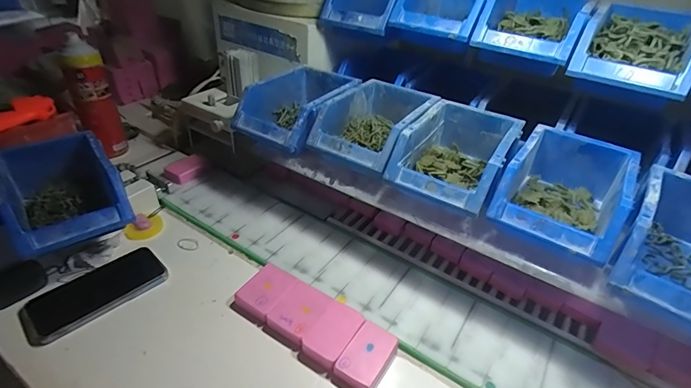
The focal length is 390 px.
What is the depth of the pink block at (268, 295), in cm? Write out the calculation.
Edge pixels: (281, 269), (244, 315)
Physical size parallel to the image plane ≈ 7.5 cm
Size in pixels = √((281 - 244)² + (315 - 269)²) = 59 px
Depth = focal length × physical size / size in pixels = 390 × 7.5 / 59 = 49.6 cm
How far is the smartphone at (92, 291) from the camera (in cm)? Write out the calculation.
Edge pixels: (24, 330), (161, 262)
Physical size parallel to the image plane ≈ 19.1 cm
Size in pixels = √((161 - 24)² + (330 - 262)²) = 153 px
Depth = focal length × physical size / size in pixels = 390 × 19.1 / 153 = 48.7 cm
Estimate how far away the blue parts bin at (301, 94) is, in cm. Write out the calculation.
Edge pixels: (231, 126), (361, 81)
Physical size parallel to the image plane ≈ 21.4 cm
Size in pixels = √((361 - 231)² + (126 - 81)²) = 138 px
Depth = focal length × physical size / size in pixels = 390 × 21.4 / 138 = 60.5 cm
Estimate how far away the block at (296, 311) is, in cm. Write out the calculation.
Edge pixels: (314, 287), (278, 336)
Physical size parallel to the image plane ≈ 7.3 cm
Size in pixels = √((314 - 278)² + (336 - 287)²) = 61 px
Depth = focal length × physical size / size in pixels = 390 × 7.3 / 61 = 46.7 cm
